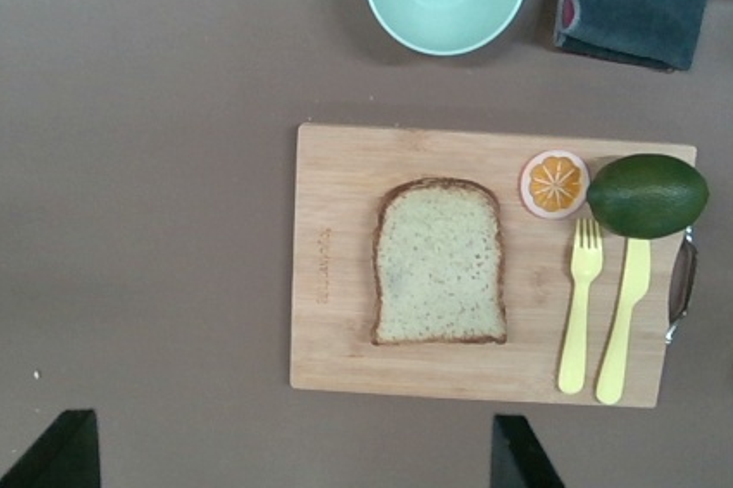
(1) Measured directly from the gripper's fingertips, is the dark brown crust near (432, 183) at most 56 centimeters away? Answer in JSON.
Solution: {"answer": true}
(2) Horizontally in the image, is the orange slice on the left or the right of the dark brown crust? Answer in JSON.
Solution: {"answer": "right"}
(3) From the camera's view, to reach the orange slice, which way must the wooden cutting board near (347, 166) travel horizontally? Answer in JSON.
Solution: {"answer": "right"}
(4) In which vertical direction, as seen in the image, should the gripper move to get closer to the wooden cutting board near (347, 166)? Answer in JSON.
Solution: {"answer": "up"}
